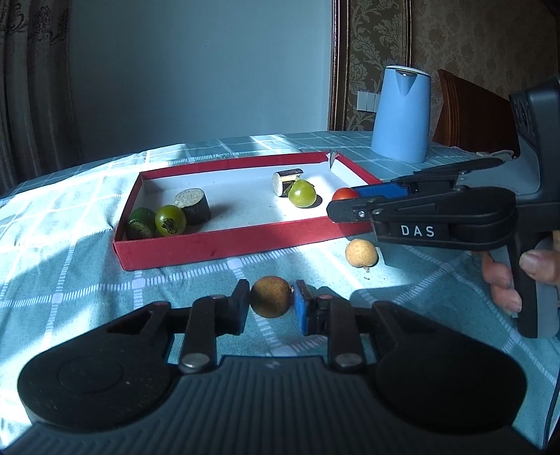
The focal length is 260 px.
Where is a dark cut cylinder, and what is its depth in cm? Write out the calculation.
Pixel: (191, 201)
Edge pixels: (186, 189), (198, 224)
Apparent span = sqrt((198 - 186)^2 + (224 - 189)^2) = 37 px
Physical span ≈ 4.2 cm
Depth = focal length * physical span / apparent span = 260 * 4.2 / 37 = 29.5 cm
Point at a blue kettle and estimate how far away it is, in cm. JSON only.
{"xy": [401, 125], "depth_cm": 52.6}
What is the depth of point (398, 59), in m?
0.934
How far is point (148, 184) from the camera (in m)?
0.352
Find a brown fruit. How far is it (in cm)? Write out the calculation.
Pixel: (271, 293)
Edge pixels: (270, 276), (270, 318)
Apparent span = 318 - 276 = 42 px
Physical span ≈ 2.4 cm
Depth = focal length * physical span / apparent span = 260 * 2.4 / 42 = 14.9 cm
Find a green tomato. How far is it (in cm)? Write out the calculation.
Pixel: (302, 195)
Edge pixels: (292, 184), (312, 204)
Apparent span = sqrt((312 - 292)^2 + (204 - 184)^2) = 28 px
Physical span ≈ 3.5 cm
Depth = focal length * physical span / apparent span = 260 * 3.5 / 28 = 32.5 cm
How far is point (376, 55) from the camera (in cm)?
92.1
